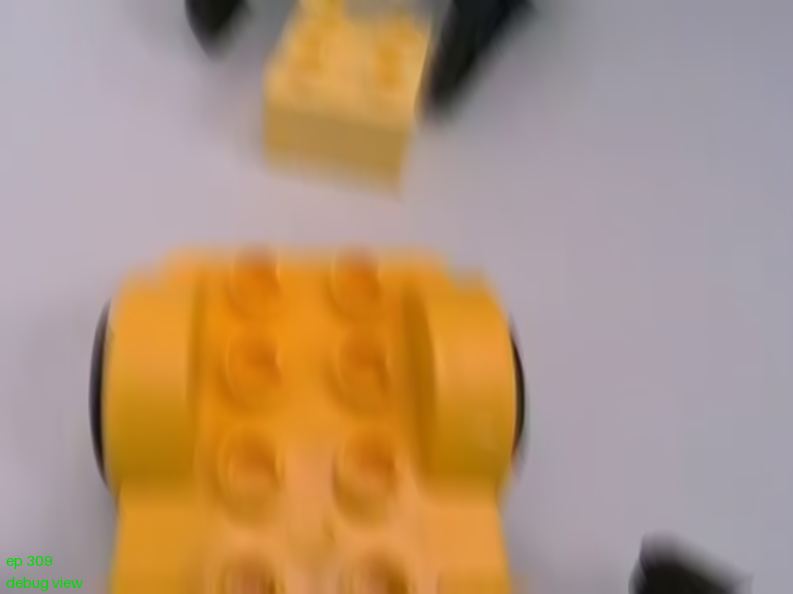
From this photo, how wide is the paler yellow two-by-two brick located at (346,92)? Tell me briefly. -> Probably around 3.3 cm.
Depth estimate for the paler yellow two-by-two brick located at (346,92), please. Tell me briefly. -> I'd say 14.2 cm.
